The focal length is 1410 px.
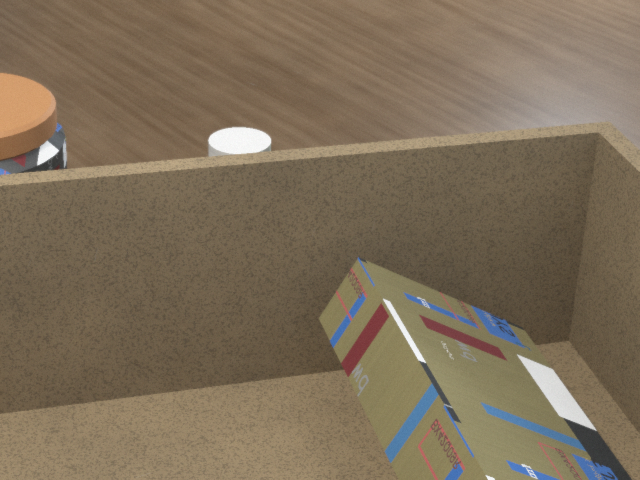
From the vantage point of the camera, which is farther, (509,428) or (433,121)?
(433,121)

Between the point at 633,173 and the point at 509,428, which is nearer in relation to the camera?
the point at 509,428

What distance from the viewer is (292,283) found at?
0.66 meters

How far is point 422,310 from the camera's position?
24.14 inches

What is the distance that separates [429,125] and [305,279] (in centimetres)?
31.8

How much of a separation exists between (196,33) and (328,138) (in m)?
0.21

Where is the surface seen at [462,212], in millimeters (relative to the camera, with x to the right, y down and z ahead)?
(67, -13, 663)

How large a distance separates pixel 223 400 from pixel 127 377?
4.6cm

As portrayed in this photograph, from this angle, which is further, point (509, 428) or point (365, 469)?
point (365, 469)

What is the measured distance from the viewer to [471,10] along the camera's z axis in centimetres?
114.9

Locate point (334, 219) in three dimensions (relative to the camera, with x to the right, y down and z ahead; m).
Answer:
(0.007, -0.009, 0.646)

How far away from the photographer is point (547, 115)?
97.1 centimetres

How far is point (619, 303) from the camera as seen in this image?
0.66 m

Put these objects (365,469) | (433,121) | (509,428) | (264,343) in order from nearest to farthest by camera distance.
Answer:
1. (509,428)
2. (365,469)
3. (264,343)
4. (433,121)

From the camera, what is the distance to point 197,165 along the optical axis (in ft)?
2.02

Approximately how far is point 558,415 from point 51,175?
238 millimetres

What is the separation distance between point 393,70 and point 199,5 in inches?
7.70

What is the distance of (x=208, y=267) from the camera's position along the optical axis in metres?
0.64

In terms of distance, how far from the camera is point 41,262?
0.62 meters

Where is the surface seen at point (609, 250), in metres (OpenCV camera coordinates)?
(0.136, 0.005, 0.663)

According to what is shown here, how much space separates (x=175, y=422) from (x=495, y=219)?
7.01 inches

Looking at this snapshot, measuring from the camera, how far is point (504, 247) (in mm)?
679

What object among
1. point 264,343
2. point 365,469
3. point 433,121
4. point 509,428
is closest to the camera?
point 509,428
